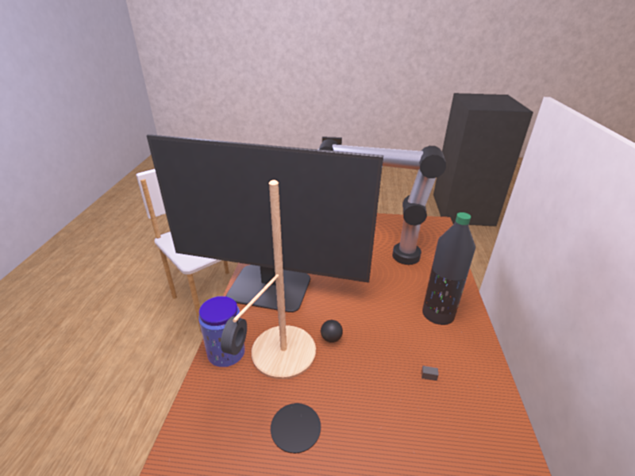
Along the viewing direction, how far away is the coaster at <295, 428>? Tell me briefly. The camera sees the coaster at <295, 428> at a depth of 0.744m.
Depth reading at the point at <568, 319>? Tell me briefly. The point at <568, 319> sits 0.997m from the camera.
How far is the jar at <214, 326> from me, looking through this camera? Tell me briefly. From the lens, the jar at <214, 326> is about 0.794m away.
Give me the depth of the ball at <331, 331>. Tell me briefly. From where the picture was taken, the ball at <331, 331> is about 0.900m away.
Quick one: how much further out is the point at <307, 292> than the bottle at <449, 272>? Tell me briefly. The range offset of the point at <307, 292> beyond the bottle at <449, 272> is 0.198m.
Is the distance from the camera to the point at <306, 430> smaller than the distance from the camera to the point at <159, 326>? yes
